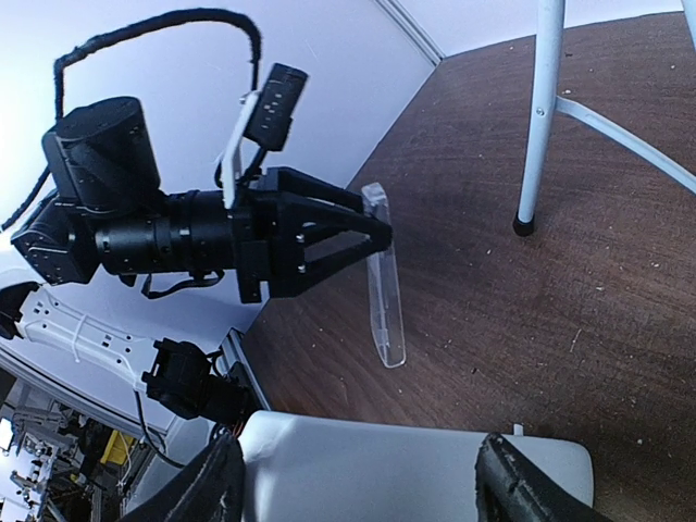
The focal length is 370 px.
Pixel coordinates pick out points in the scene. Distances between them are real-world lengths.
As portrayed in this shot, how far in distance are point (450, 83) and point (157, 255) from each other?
58.1 cm

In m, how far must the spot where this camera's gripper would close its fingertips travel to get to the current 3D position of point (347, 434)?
0.007

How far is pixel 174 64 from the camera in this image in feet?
1.720

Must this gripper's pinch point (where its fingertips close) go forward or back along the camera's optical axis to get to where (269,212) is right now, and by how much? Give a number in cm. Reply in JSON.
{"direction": "forward", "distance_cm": 12.5}

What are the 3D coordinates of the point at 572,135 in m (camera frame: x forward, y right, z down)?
(0.331, 0.233, -0.131)

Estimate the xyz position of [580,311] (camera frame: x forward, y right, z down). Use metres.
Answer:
(0.239, 0.169, 0.040)

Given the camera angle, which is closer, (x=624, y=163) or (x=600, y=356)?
(x=600, y=356)

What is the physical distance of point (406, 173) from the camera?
534mm

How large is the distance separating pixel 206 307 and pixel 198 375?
0.807 feet

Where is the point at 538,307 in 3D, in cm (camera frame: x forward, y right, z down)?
(26.8, 14.8, 3.9)

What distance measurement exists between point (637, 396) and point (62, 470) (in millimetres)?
4487

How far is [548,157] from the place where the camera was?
34.2 cm

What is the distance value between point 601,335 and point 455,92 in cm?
48.7

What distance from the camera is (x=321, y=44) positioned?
24.99 inches

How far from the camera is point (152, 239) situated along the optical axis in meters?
0.217

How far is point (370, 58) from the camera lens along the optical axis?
2.253 ft

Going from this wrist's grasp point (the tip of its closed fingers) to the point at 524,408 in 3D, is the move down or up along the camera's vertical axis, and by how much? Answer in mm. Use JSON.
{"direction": "down", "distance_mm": 53}

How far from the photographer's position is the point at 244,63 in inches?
22.84

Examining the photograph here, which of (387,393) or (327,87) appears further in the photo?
(327,87)

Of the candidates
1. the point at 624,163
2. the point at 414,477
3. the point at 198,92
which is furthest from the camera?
the point at 198,92

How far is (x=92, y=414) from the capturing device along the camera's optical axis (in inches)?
21.86

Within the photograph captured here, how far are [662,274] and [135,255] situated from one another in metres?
0.367

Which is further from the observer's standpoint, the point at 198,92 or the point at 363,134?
the point at 363,134

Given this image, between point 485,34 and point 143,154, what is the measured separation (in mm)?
666

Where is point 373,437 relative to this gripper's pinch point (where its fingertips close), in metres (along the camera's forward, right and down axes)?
(0.007, 0.004, -0.002)

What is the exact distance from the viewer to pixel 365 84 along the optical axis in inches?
27.41

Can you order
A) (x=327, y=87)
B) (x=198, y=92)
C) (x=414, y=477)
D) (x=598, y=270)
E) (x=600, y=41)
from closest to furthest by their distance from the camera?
(x=414, y=477) → (x=598, y=270) → (x=600, y=41) → (x=198, y=92) → (x=327, y=87)
